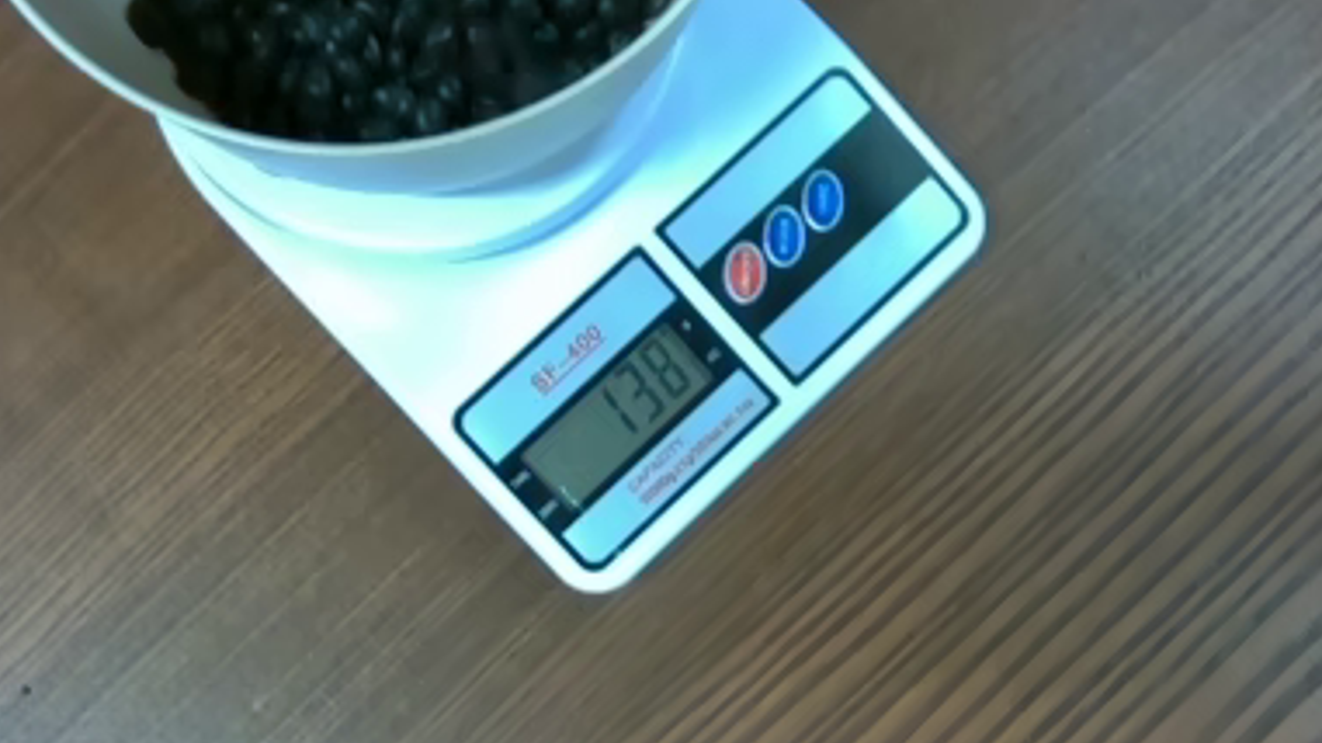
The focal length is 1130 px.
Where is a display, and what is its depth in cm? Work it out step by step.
Position in the image: (654, 380)
Edges: (546, 485), (689, 348)
Apparent size = sqrt((689 - 546)^2 + (485 - 348)^2) = 198 px
Real size: about 5.2 cm
Distance = focal length * real size / apparent size = 1130 * 5.2 / 198 = 29.7 cm
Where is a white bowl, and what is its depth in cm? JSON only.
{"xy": [459, 161], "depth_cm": 22.8}
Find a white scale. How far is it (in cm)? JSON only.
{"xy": [608, 317], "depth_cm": 29.2}
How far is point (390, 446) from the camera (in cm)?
31.1
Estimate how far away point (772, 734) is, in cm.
30.8
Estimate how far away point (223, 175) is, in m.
0.271
